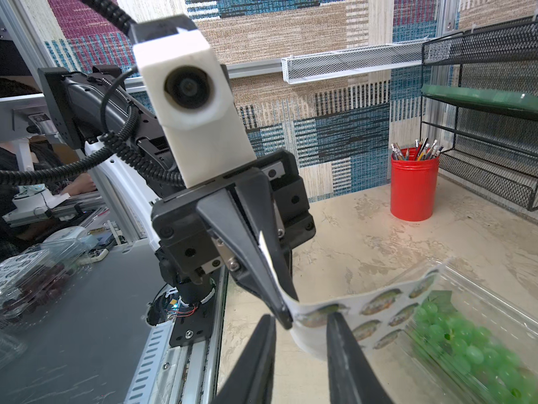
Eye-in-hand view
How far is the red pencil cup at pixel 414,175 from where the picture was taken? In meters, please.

roughly 0.545 m

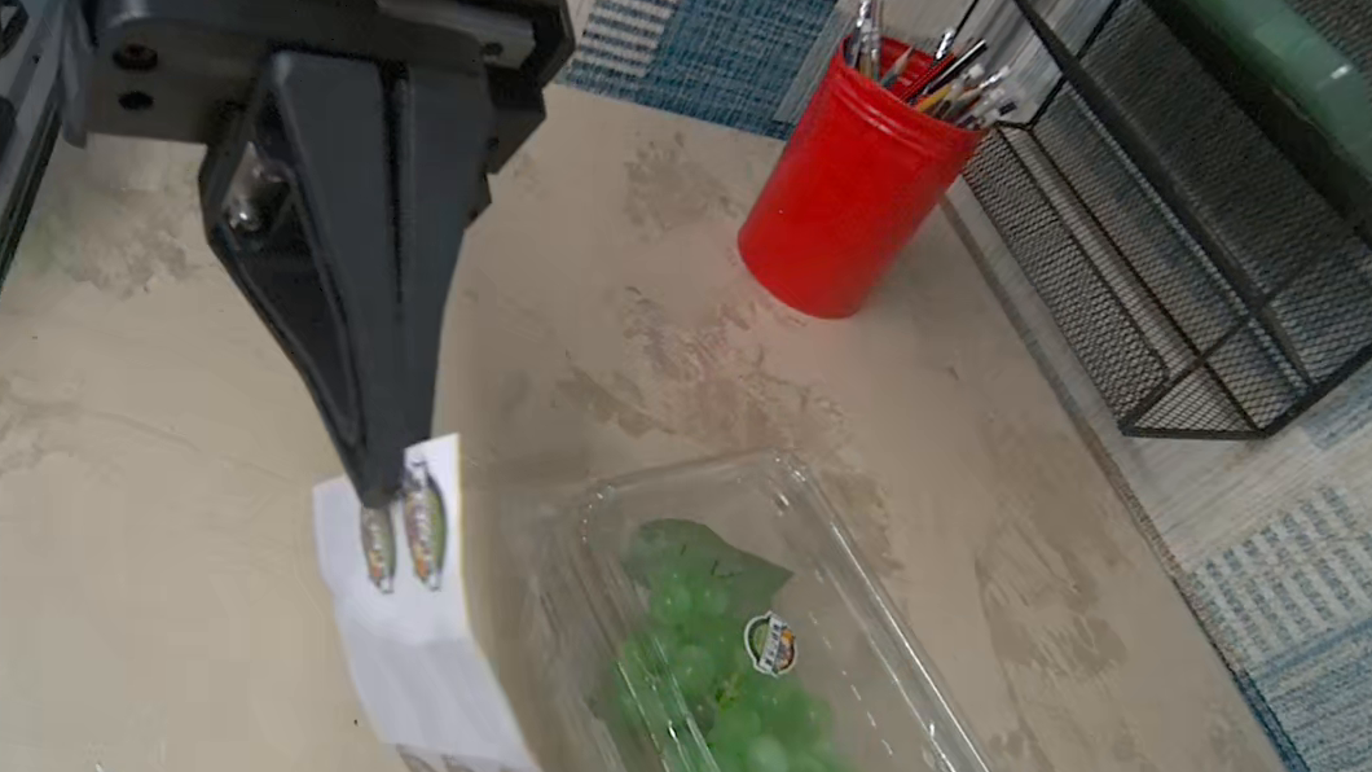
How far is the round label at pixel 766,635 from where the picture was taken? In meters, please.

roughly 0.336 m

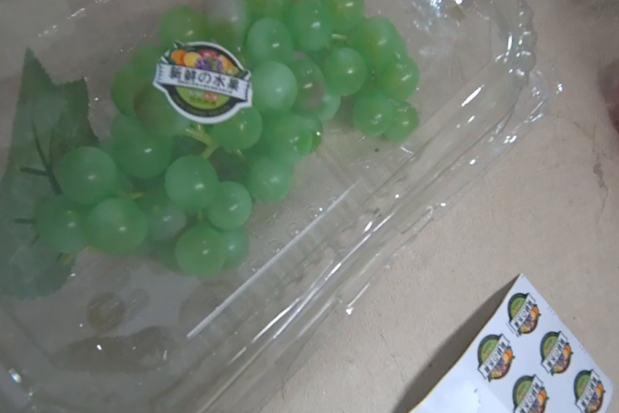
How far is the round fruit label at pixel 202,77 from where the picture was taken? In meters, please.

roughly 0.110 m

